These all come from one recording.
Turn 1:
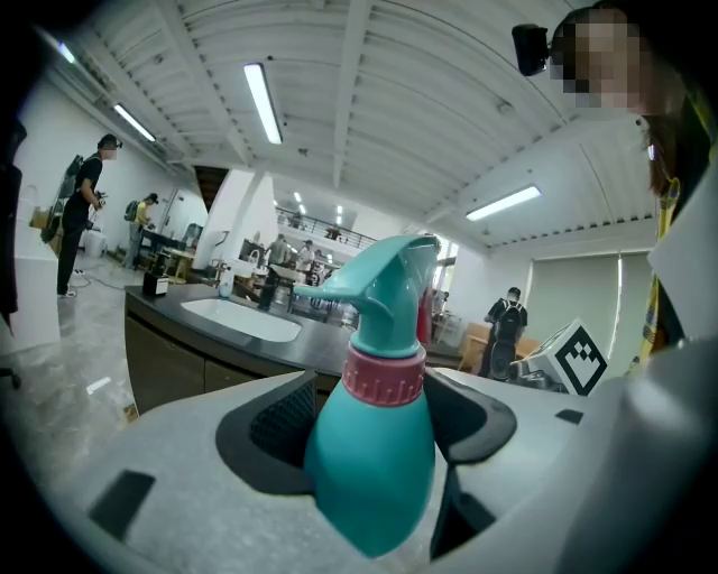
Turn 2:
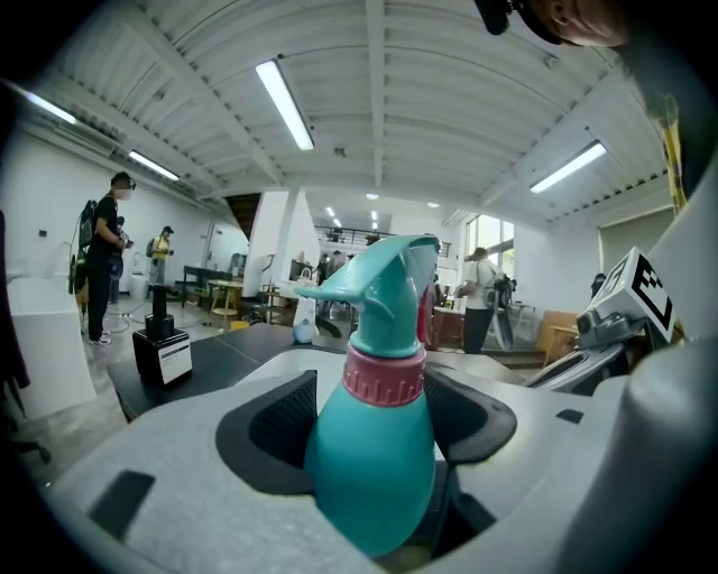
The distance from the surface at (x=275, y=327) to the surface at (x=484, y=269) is 1.97 metres.
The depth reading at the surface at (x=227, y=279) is 2.75 metres.
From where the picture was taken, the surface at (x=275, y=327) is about 0.52 metres away.
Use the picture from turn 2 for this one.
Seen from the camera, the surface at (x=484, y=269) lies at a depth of 1.61 metres.
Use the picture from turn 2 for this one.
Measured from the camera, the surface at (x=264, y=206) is 3.10 metres away.
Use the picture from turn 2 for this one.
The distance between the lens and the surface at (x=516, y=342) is 2.65 metres.
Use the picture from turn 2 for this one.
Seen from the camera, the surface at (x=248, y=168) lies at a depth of 2.49 metres.
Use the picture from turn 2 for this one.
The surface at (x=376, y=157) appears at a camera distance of 2.00 metres.
